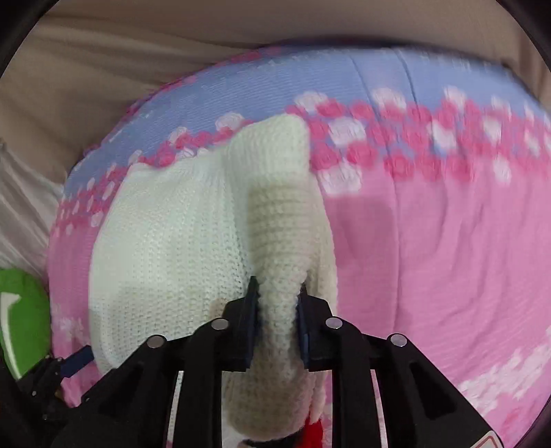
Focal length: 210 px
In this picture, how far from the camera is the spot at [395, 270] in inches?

about 5.3 inches

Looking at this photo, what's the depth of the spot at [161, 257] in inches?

about 5.1 inches

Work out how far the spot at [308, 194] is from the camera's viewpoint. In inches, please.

about 4.8 inches

